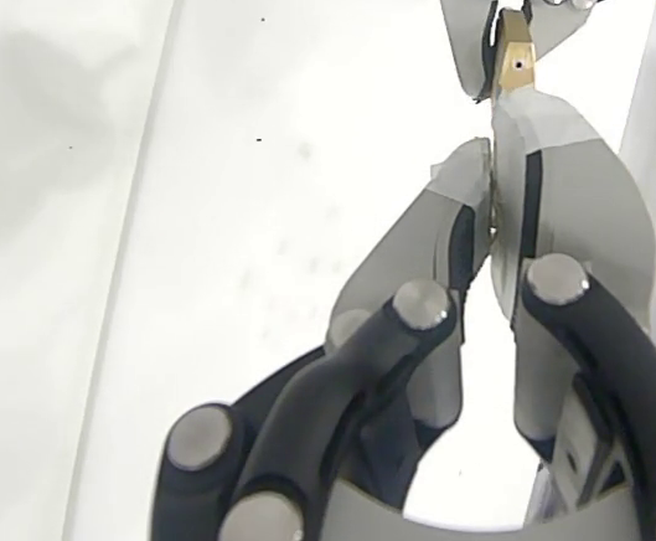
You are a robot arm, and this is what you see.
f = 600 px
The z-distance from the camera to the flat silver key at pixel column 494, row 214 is 11 cm.
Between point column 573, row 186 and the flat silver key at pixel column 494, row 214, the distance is 2 cm.
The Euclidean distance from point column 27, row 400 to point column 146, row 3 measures 16 cm.
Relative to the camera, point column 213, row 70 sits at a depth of 25 cm.
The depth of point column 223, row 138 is 27 cm.
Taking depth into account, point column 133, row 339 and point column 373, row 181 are 14 cm apart.
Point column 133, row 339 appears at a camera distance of 28 cm.
